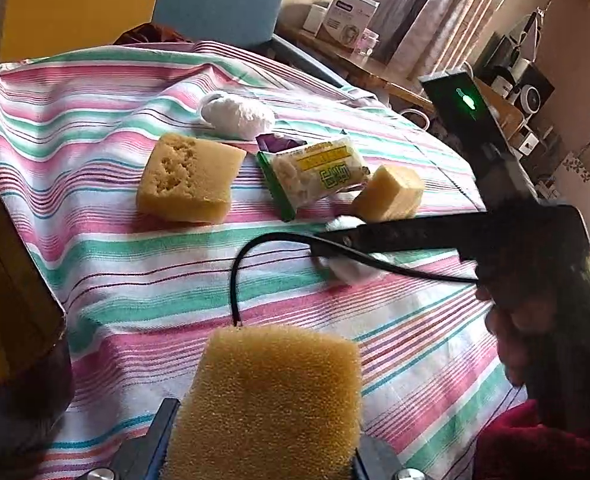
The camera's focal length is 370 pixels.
Question: i need the depth for the yellow sponge at <262, 423>
Answer: Estimated at 80 millimeters.

Question: Guess how far the striped tablecloth at <143, 281> is from the lens.
Answer: About 178 millimeters.

Question: Need depth of the spot at pixel <173, 62> from the camera.
Answer: Around 395 millimeters.

Question: The spot at pixel <303, 126> vs the spot at pixel <282, 92>, which is nearer the lens?
Answer: The spot at pixel <303, 126>, I think.

Question: In this photo, does the spot at pixel <317, 296> lie less than 300 millimeters from the point the shot was taken from? Return a boolean.
Answer: True

